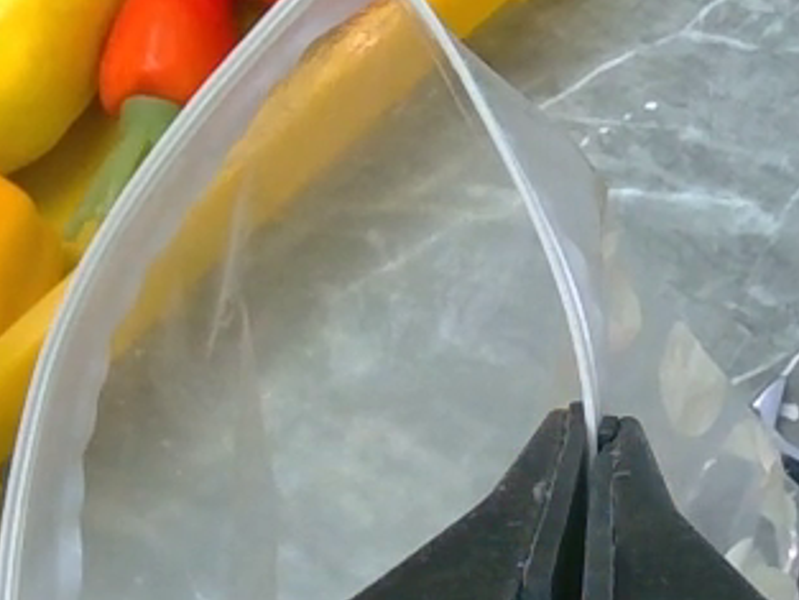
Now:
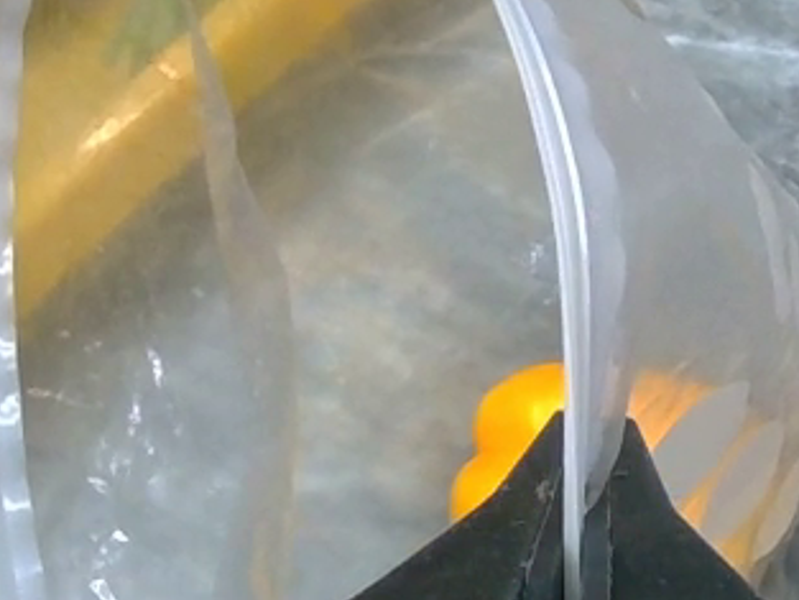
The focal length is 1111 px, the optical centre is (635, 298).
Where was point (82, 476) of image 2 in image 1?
out of view
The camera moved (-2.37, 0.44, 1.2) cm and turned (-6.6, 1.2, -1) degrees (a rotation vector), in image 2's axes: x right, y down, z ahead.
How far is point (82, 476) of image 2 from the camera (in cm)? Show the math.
Match in image 1: out of view, so can't triangulate
Depth by eye ≈ 33.1 cm
